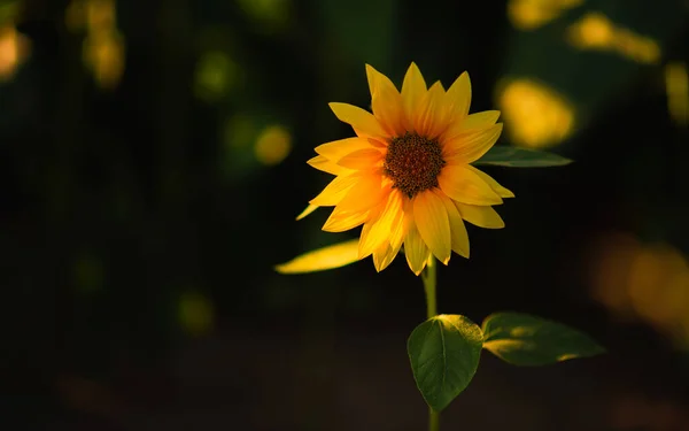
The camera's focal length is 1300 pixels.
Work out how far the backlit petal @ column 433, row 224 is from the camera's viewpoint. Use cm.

68.7 centimeters

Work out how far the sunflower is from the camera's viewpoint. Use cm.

70.0 centimeters

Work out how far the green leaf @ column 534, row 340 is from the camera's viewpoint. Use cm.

77.8 centimeters

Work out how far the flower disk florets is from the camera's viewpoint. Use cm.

70.6 centimeters

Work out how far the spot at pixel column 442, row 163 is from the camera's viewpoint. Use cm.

71.0 centimeters

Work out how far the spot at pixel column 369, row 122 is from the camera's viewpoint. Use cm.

69.3 centimeters

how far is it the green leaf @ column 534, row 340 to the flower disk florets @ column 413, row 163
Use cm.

14.6 centimeters

